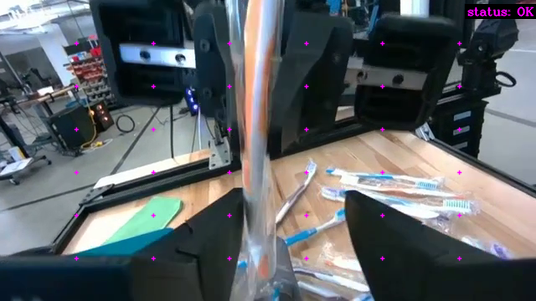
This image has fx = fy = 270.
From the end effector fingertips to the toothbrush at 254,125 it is 0.042 metres.
